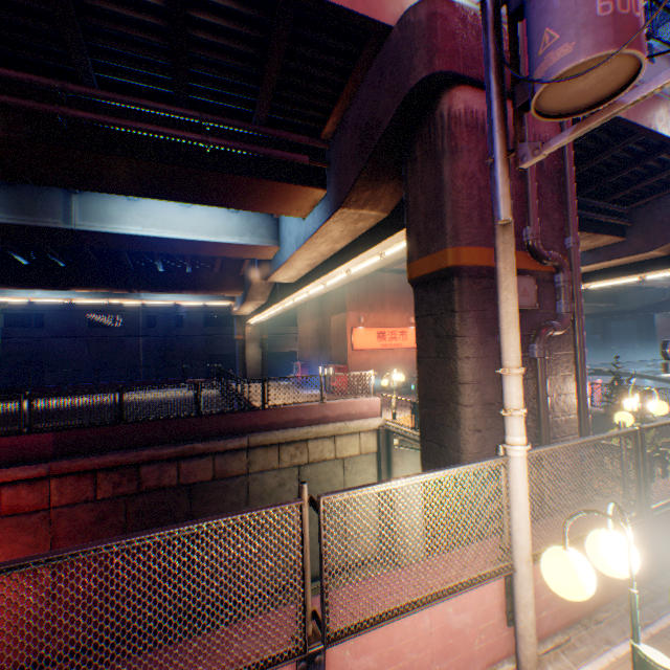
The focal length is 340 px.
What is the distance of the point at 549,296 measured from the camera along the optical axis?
21.1 ft

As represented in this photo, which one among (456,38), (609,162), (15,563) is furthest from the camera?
(609,162)

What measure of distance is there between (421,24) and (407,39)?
10.7 inches

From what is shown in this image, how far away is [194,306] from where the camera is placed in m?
42.8

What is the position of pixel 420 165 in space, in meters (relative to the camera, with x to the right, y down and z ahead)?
(1.61, -3.20, 6.34)

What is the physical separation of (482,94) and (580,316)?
4.40 metres

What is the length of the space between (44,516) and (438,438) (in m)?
12.3

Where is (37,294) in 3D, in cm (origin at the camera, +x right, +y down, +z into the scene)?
(-2152, -291, 2420)

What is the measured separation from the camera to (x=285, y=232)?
44.1 ft

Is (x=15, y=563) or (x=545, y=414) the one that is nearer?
(x=15, y=563)

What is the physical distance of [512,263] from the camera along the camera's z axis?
3.55 meters

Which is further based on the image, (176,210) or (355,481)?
(355,481)

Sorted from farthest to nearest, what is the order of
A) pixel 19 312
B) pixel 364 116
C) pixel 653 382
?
pixel 653 382 > pixel 19 312 > pixel 364 116

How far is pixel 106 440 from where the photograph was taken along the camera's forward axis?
37.0 ft

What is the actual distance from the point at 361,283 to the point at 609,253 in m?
14.0

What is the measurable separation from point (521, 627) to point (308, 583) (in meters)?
2.39

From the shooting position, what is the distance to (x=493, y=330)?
584cm

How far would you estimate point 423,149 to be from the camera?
6.24m

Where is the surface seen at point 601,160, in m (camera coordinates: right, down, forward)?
(8.99, -5.88, 11.30)

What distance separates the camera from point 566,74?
2.76m

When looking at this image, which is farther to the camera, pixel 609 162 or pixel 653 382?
pixel 653 382

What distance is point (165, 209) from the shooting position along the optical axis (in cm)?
1263

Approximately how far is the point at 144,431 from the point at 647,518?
43.1ft
